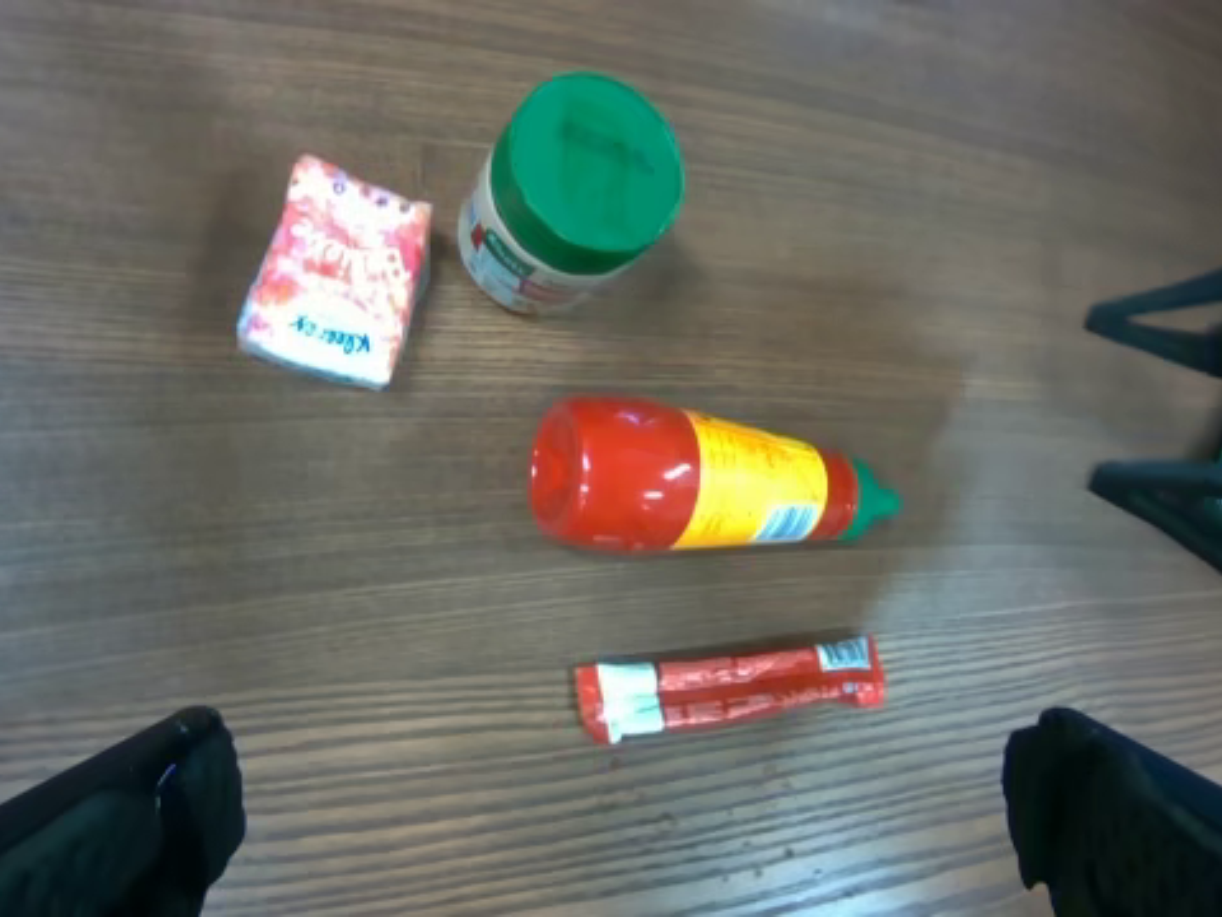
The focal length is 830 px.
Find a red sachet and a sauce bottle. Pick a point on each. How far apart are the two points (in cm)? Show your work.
Red sachet: pixel (642, 699), depth ≈ 34.9 cm
Sauce bottle: pixel (660, 480), depth ≈ 30.8 cm
Difference across the image ≈ 9.4 cm
Depth difference = 34.9 - 30.8 = 4.1 cm
Total distance = sqrt(difference across the image^2 + depth difference^2) = sqrt(9.4^2 + 4.1^2) = 10.3 cm
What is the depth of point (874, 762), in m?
0.40
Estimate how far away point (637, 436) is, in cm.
30.7
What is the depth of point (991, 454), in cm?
45.9
